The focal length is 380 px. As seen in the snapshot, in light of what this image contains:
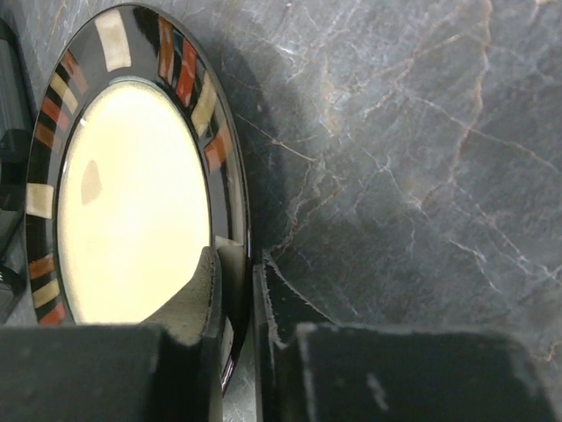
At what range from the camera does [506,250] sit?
104 millimetres

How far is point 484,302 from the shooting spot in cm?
10.7

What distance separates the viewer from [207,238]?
0.516ft

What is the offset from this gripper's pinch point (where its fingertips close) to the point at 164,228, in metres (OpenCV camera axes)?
(-0.040, -0.009, 0.030)

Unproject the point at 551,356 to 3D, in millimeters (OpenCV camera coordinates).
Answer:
(66, 36, 98)

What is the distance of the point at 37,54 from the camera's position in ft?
1.032

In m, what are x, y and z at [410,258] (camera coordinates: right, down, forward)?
(0.039, 0.014, 0.119)

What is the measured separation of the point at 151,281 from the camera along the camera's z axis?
18.6 centimetres

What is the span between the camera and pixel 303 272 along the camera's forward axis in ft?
0.469

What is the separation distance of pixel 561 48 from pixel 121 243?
0.197 m

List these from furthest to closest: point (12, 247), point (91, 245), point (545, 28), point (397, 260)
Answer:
1. point (12, 247)
2. point (91, 245)
3. point (397, 260)
4. point (545, 28)

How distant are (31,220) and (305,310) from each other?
0.249 meters

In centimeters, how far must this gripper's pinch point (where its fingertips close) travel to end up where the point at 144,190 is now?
7.3

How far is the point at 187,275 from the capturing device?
168 mm

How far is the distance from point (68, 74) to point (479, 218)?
230 millimetres

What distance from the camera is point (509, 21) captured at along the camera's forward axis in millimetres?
104

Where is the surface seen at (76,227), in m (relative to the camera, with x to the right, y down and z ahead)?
(-0.133, 0.011, 0.236)

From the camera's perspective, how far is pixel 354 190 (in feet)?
0.428

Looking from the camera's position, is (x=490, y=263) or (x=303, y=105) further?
(x=303, y=105)

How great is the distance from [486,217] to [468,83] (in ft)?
0.122

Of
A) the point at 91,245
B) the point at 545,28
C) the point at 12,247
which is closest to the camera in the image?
the point at 545,28

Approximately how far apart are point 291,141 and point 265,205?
2.8cm

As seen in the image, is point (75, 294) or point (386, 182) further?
point (75, 294)

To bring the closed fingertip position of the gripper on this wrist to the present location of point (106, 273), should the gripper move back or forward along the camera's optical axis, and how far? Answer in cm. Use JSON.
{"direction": "forward", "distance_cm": 6.5}

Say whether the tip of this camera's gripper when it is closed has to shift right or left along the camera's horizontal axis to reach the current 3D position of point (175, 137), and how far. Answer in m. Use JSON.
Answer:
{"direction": "left", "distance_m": 0.033}

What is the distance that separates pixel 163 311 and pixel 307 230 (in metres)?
0.070

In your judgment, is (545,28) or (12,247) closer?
(545,28)
